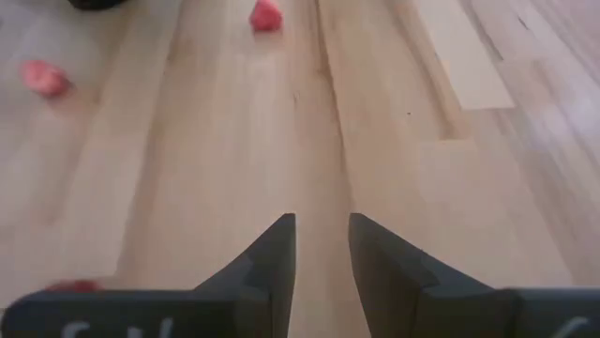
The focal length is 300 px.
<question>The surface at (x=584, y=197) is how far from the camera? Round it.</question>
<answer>approx. 19 centimetres</answer>
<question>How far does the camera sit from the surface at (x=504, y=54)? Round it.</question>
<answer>approx. 26 centimetres</answer>
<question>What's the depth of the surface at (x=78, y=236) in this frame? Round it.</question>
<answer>approx. 18 centimetres</answer>
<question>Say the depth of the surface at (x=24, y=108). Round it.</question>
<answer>approx. 23 centimetres</answer>
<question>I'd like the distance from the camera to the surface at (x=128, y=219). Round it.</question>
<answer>approx. 19 centimetres</answer>
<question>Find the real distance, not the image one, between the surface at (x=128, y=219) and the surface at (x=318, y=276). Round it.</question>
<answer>approx. 12 centimetres</answer>
